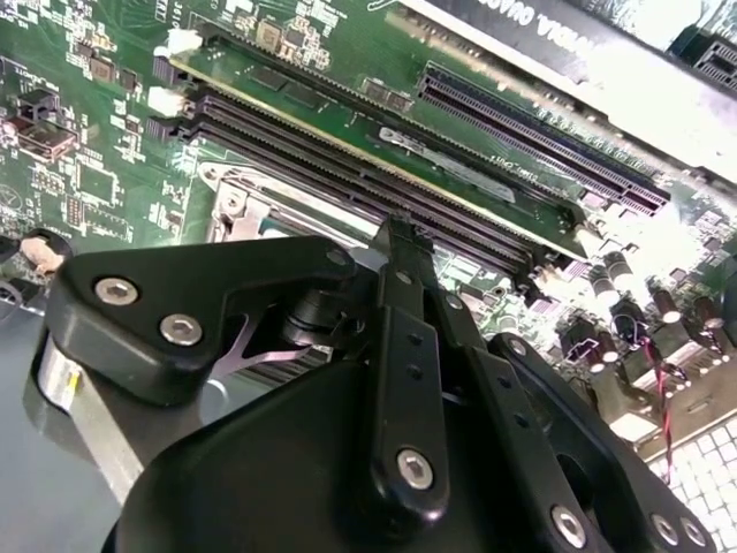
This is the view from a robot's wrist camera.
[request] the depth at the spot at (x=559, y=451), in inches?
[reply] 4 in
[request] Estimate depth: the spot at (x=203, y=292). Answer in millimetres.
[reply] 80 mm
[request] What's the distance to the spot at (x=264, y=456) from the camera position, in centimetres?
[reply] 6 cm
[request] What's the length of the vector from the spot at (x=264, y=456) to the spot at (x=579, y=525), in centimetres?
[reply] 5 cm
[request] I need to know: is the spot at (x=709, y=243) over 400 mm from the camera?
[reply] no
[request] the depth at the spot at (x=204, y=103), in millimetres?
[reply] 154 mm
